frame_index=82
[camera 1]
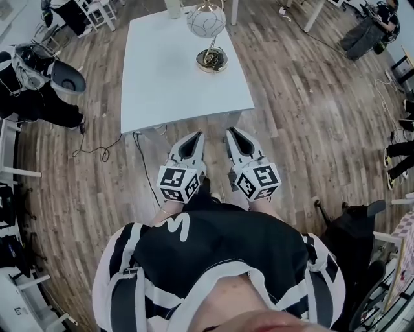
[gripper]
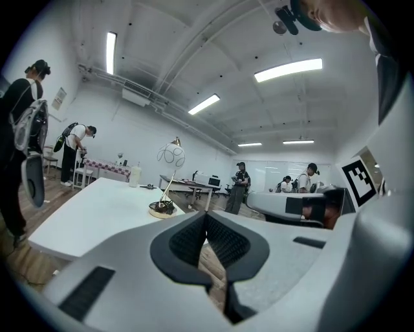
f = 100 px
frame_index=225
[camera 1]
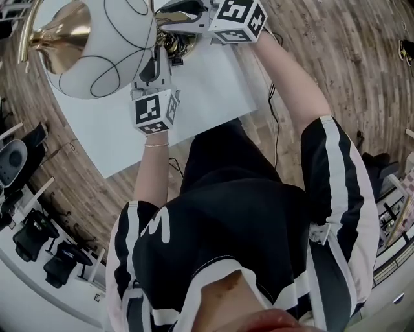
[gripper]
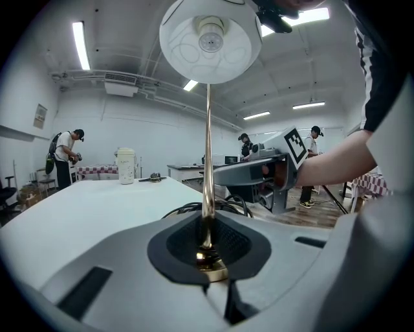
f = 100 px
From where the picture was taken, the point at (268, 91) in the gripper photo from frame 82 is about 7.4 feet away.
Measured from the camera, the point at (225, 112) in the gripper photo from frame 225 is 15.6 feet away.
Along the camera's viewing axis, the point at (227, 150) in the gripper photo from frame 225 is 17.9 feet out.
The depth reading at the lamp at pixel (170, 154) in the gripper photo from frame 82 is 1.3 feet.
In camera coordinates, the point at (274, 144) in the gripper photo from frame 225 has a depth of 0.5 feet.
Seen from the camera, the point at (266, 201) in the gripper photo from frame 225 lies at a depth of 0.5 feet.
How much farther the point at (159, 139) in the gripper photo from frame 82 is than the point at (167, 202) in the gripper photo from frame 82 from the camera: 9.8 feet.
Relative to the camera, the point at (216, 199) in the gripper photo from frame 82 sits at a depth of 13.9 feet.
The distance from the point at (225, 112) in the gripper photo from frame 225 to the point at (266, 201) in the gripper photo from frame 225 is 18.0 feet.
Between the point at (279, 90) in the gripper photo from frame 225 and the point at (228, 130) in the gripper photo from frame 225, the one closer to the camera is the point at (279, 90) in the gripper photo from frame 225.
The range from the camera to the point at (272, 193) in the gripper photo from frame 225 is 0.5 feet.
